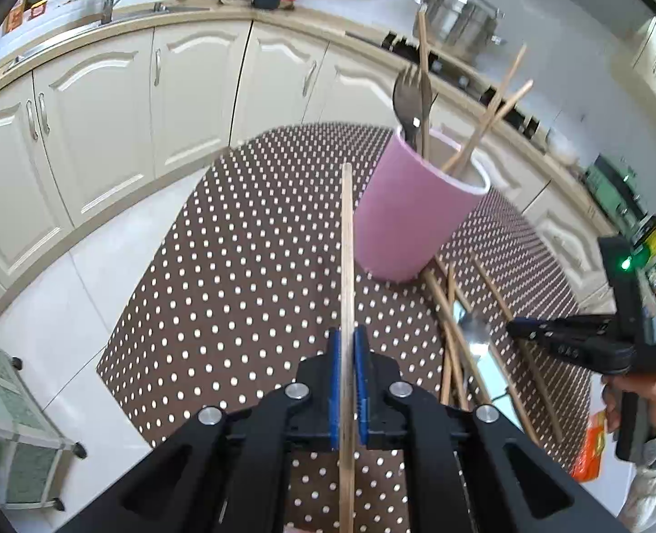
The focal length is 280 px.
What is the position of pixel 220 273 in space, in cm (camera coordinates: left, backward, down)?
(7.8, -19.4, 0.5)

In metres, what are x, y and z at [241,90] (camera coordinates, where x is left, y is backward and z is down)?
(0.399, -1.030, -0.785)

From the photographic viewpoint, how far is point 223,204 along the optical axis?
0.234m

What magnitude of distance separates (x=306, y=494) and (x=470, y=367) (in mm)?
156

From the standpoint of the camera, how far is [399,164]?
0.568 feet

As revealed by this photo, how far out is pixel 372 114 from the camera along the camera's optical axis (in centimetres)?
79.8

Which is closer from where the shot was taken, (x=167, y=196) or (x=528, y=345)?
(x=528, y=345)

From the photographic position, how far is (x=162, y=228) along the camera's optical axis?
995 millimetres

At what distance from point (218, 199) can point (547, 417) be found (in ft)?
1.316

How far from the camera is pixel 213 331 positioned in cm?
16.9

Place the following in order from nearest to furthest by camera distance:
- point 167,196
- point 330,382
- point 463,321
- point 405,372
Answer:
1. point 330,382
2. point 405,372
3. point 463,321
4. point 167,196

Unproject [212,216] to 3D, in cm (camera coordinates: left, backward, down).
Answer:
(9.9, -22.2, -4.2)

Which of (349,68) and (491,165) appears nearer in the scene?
(491,165)

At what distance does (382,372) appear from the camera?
0.091 metres

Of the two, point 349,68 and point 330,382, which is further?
point 349,68

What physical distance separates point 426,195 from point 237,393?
0.172 meters

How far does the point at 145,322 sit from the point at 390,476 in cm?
19.3

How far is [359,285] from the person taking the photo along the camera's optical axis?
0.227 m

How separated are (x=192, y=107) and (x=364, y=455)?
1.245 metres

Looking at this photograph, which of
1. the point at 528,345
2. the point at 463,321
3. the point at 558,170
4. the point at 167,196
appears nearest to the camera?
the point at 463,321

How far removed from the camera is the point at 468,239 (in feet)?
1.047

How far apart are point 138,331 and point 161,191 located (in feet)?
3.930

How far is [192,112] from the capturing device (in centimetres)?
94.0
